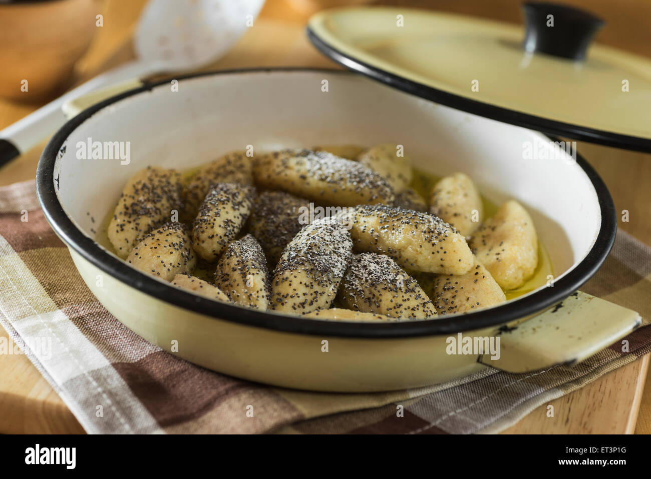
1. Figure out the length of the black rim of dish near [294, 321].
0.193 m
